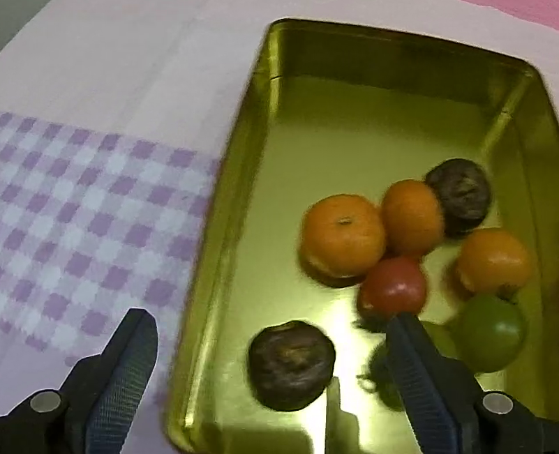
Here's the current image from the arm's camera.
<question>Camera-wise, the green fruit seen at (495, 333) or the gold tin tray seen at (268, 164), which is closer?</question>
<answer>That would be the green fruit.</answer>
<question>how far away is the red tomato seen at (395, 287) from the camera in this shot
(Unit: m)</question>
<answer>About 0.180 m.</answer>
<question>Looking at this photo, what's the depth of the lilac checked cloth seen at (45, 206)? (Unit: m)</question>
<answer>The depth is 0.227 m.</answer>
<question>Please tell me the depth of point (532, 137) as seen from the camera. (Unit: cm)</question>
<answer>It's roughly 22.8 cm from the lens.</answer>
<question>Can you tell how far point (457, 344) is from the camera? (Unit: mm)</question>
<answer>Maybe 171 mm.</answer>
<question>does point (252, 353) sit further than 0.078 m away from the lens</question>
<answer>Yes.</answer>
